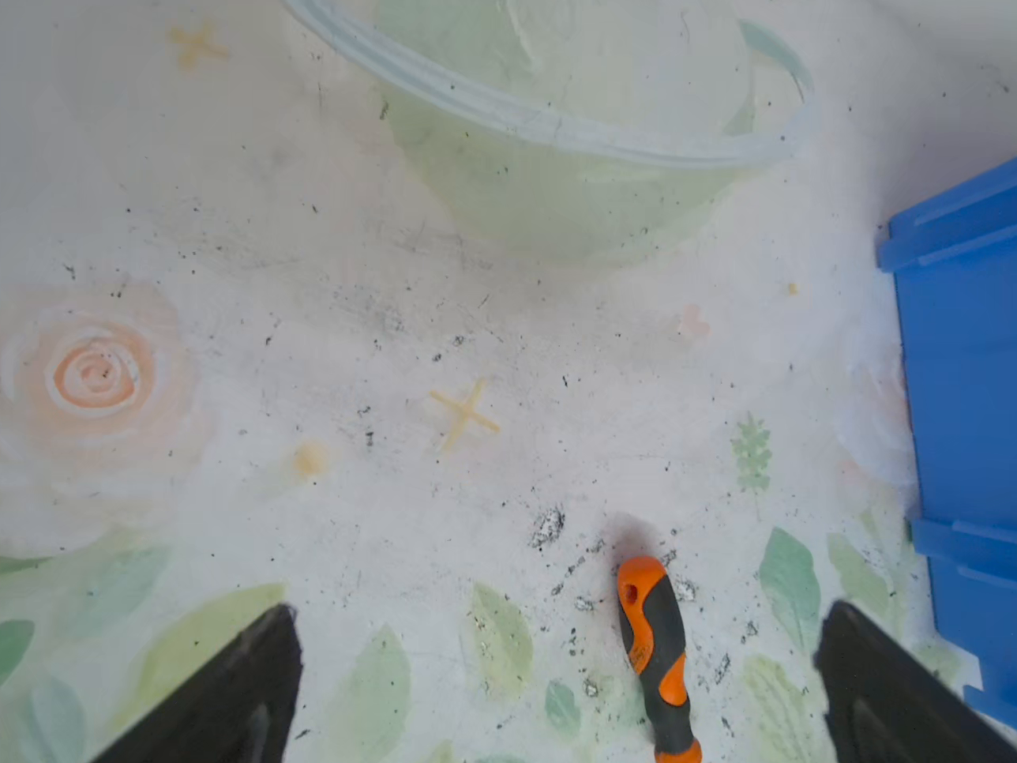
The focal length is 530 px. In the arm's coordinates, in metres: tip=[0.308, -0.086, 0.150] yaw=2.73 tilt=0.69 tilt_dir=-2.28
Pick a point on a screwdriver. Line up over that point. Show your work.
Screwdriver: at (658, 667)
Going straight down, the gripper lands at: (484, 530)
Offset right in the picture ≈ 0.067 m
Offset up in the picture ≈ -0.048 m
Picture right, in the arm's axes = (cos(yaw), sin(yaw)) = (cos(2.73), sin(2.73)) = (-0.916, 0.400)
Picture up, in the arm's axes = (-sin(yaw), cos(yaw)) = (-0.400, -0.916)
Move = offset right · picture right + offset up · picture up = 0.067 · (-0.916, 0.400) + (-0.048) · (-0.400, -0.916) = (-0.042, 0.071) m
Target = tip + move = (0.308, -0.086) + (-0.042, 0.071) = (0.266, -0.015) m
Length of the move = √((-0.042)² + 0.071²) = 0.082 m
Lined up already (within 0.02 m)? 0.082 ≥ 0.02, so no
